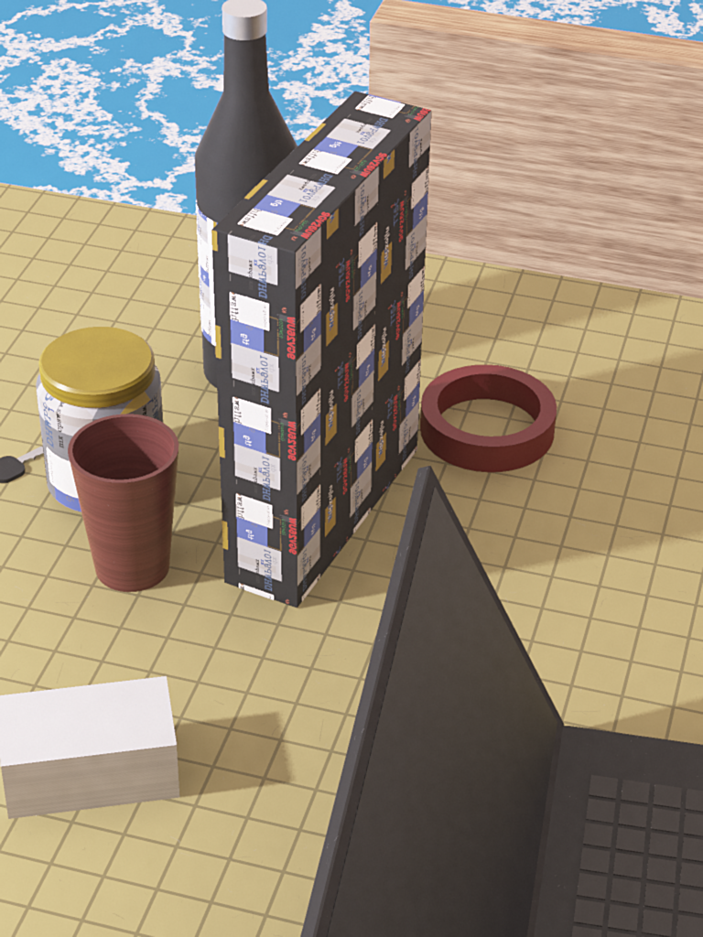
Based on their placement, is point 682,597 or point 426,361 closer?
point 682,597

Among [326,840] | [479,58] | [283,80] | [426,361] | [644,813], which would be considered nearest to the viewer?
[326,840]

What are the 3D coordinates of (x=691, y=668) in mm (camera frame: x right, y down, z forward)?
(219, 129, 1280)

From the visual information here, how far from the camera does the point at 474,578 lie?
1.14 m

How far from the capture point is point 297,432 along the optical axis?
122.8 centimetres

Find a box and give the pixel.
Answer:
[319,342]

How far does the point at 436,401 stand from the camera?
1459mm

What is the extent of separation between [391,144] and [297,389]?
16.8 centimetres

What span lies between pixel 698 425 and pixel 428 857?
58.1cm

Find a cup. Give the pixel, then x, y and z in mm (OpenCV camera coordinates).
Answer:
(126, 506), at (-144, 24, 1271)

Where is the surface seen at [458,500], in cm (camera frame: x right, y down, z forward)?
(7.6, 2.2, 140.9)

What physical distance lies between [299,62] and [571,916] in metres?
2.36

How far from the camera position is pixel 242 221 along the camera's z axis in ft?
3.83

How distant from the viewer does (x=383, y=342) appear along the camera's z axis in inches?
52.01

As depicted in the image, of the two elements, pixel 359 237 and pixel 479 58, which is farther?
pixel 479 58

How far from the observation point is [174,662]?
127.9 centimetres

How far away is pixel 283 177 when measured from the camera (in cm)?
120.6

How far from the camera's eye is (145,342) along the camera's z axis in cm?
136.5

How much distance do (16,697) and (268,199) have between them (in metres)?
0.33
